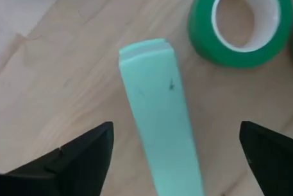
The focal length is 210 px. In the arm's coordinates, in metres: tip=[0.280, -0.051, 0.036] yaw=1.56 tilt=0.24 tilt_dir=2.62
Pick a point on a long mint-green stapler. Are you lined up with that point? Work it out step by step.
Long mint-green stapler: at (158, 122)
Spot straight below the gripper: (175, 128)
Error right in the image ≈ -0.010 m
Error up in the image ≈ 0.005 m
Image right, in the arm's axes = (cos(yaw), sin(yaw)) = (cos(1.56), sin(1.56)) = (0.011, 1.000)
Image up, in the arm's axes = (-sin(yaw), cos(yaw)) = (-1.000, 0.011)
Move = error right × image right + error up × image up = -0.010 × (0.011, 1.000) + 0.005 × (-1.000, 0.011) = (-0.005, -0.010) m
Target = tip + move = (0.280, -0.051) + (-0.005, -0.010) = (0.275, -0.061) m
Length of the move = √((-0.005)² + (-0.010)²) = 0.011 m
Lined up (within 0.02 m)? 0.011 < 0.02, so yes
